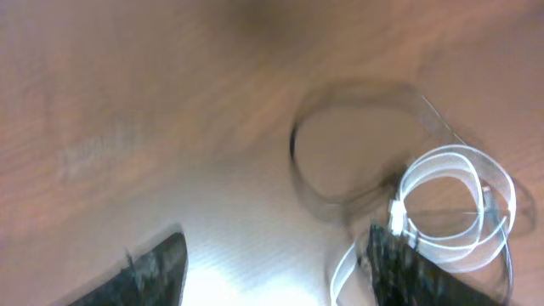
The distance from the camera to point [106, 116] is 10.1 in.
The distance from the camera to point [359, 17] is 11.0 in.
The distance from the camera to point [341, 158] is 11.0 in.
